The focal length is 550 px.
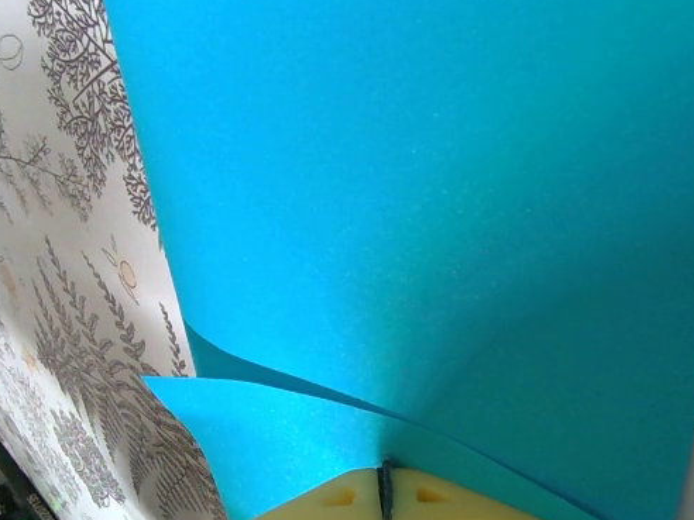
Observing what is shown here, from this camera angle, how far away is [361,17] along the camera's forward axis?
6.9cm

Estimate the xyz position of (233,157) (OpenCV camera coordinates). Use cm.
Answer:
(-1.9, -1.8, 9.7)

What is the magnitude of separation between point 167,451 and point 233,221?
98 millimetres

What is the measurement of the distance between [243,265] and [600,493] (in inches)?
2.78

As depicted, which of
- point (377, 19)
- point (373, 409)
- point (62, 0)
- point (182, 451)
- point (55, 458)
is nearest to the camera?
point (377, 19)

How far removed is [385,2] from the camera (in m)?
0.066

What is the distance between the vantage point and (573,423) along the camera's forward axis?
0.210 ft

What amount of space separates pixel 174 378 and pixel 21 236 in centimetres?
10.1

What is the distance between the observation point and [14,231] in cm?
20.6

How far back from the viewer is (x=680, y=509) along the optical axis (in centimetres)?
5.7

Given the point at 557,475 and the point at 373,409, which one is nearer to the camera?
the point at 557,475

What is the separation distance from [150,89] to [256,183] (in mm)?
32

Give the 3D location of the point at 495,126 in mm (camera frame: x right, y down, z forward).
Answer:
(16, -15, 61)

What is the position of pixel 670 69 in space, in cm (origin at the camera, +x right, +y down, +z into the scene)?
(2.8, -1.7, 4.7)

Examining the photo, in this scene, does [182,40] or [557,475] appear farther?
[182,40]

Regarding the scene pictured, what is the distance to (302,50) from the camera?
0.078 m

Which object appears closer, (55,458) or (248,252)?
(248,252)

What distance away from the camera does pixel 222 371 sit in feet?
0.409

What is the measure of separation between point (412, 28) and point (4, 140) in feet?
0.538

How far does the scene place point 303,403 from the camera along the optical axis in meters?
0.104

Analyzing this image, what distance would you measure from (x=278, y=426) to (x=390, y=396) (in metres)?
0.037

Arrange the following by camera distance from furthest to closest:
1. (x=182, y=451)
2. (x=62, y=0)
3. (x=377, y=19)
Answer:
(x=182, y=451) > (x=62, y=0) > (x=377, y=19)

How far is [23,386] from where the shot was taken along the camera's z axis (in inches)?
11.51
